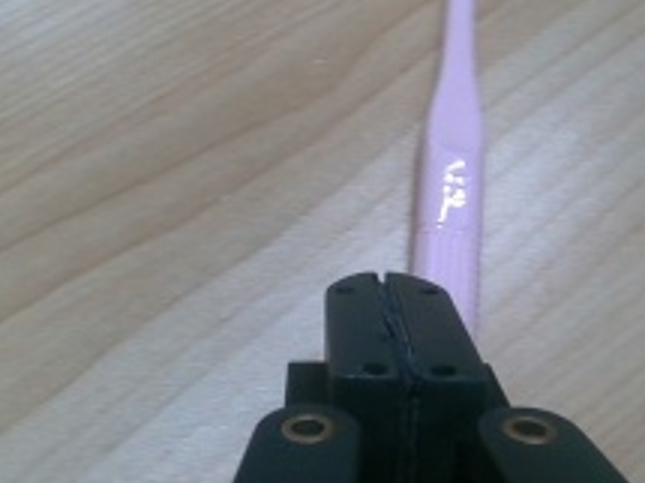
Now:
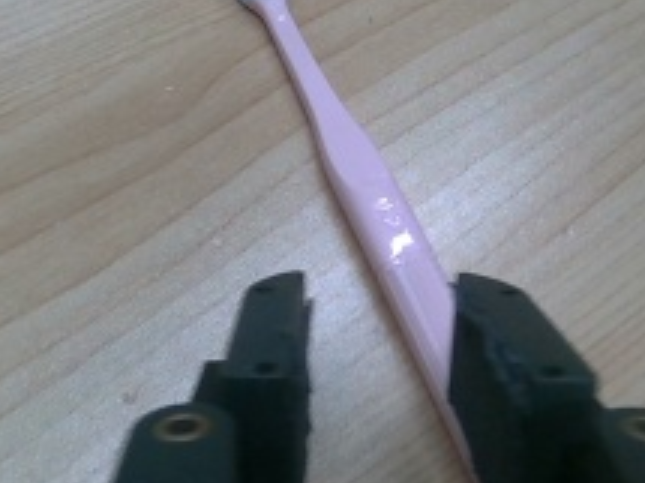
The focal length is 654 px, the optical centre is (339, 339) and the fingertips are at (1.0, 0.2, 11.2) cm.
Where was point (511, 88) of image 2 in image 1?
out of view
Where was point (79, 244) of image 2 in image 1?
[247, 216]
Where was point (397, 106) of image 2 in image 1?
[547, 66]
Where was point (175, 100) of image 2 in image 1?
[325, 73]
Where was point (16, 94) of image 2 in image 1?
[173, 75]
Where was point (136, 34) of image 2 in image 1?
[279, 12]
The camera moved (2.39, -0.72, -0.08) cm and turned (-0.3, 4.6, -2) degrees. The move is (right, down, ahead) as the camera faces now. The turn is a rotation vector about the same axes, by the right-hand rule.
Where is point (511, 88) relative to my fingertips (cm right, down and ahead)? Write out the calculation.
Match in image 1: out of view, so can't triangulate
Depth ≈ 15.7 cm
Right of the camera = (x − centre x) × depth / focal length = (511 − 339) × 15.7 / 654 = 4.1 cm
Down from the camera = (y − centre y) × depth / focal length = (88 − 339) × 15.7 / 654 = -6.0 cm
From the fingertips = (right, down, depth) − fingertips = (4.1, -6.0, 15.7) − (1.0, 0.2, 11.2) = (3.1, -6.2, 4.5) cm
Would the fingertips close on that exact spot? no
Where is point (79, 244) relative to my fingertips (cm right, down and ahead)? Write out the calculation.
Match in image 1: (247, 216)
Lens distortion: small
Without the rotation = (247, 216) rotated by (0.3, -4.6, 2) degrees = (197, 207)
Shift in x = 197 − 79 = 118 px
Pixels from centre = 197 − 339 = -142 px
Depth = (focal length × move right − pixels from centre × move ahead) / shift = (654 × 2.39 − (-142) × (-0.08)) / 118 = (1563.06 − 11.36) / 118 = 1551.7 / 118 = 13.2 cm
Right of the camera = (x − centre x) × depth / focal length = (79 − 339) × 13.2 / 654 = -5.2 cm
Down from the camera = (y − centre y) × depth / focal length = (244 − 339) × 13.2 / 654 = -1.9 cm
From the fingertips = (right, down, depth) − fingertips = (-5.2, -1.9, 13.2) − (1.0, 0.2, 11.2) = (-6.2, -2.1, 2.0) cm
Would the fingertips close on that exact spot? no
